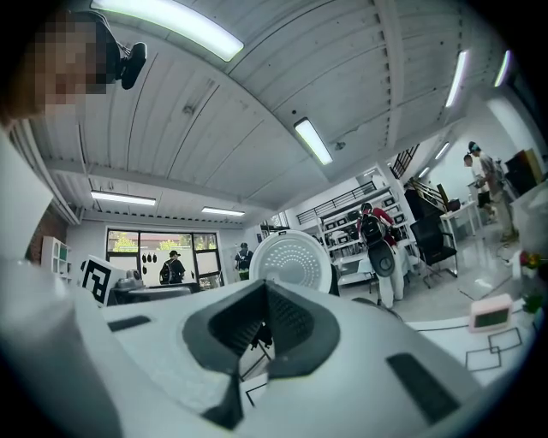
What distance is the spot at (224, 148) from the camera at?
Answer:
70.8 in, roughly.
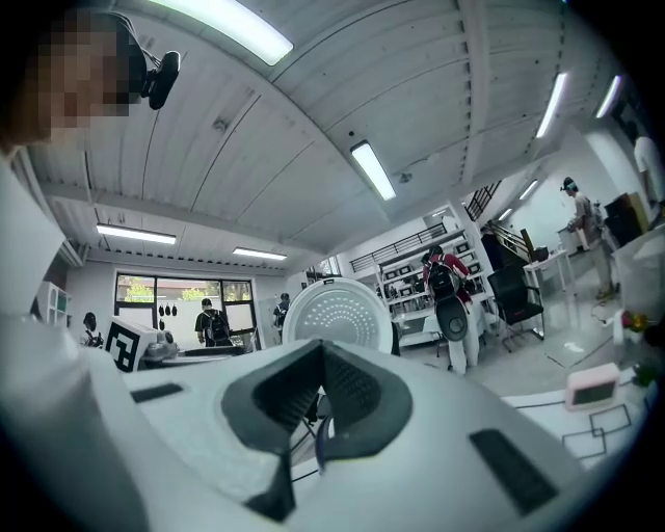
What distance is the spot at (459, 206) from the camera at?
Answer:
99.8 in, roughly.
